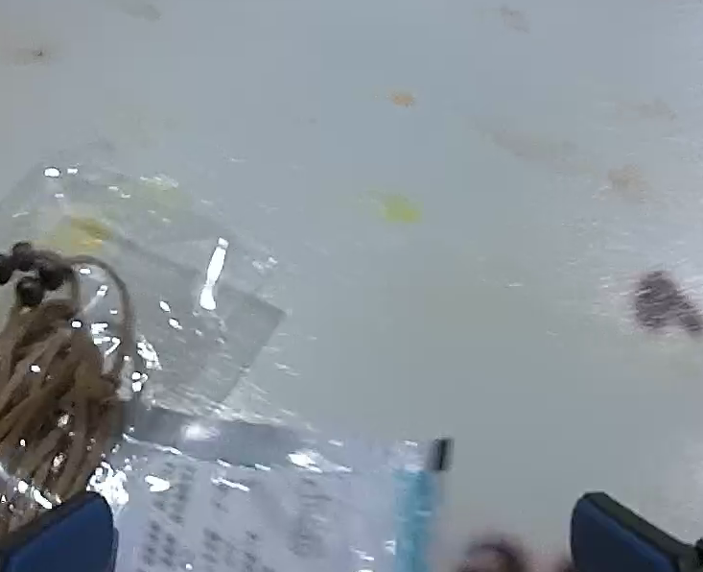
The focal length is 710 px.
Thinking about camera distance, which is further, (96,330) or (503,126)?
(503,126)

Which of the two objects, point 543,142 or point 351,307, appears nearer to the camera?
point 351,307

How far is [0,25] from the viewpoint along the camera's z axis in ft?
0.870

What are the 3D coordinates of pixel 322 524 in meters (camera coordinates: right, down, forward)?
(-0.007, 0.059, 0.170)

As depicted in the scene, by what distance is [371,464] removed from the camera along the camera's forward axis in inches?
7.13

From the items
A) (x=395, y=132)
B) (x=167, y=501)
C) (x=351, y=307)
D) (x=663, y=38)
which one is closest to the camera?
(x=167, y=501)

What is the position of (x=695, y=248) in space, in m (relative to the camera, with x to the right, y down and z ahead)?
(0.131, -0.016, 0.249)

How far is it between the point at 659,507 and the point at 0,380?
18.7 centimetres

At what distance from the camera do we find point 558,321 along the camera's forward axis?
21.8cm

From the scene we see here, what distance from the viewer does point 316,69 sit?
27.1 centimetres

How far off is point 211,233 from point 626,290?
13.8 cm

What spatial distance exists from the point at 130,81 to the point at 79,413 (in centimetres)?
13.6

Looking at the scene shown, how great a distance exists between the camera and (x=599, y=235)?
24.4 centimetres

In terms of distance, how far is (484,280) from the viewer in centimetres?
22.3

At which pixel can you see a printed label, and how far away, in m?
[274,567], 0.162 m

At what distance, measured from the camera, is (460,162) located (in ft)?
0.829

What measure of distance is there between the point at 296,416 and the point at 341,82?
0.140 meters

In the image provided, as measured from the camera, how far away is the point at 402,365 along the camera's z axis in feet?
0.657
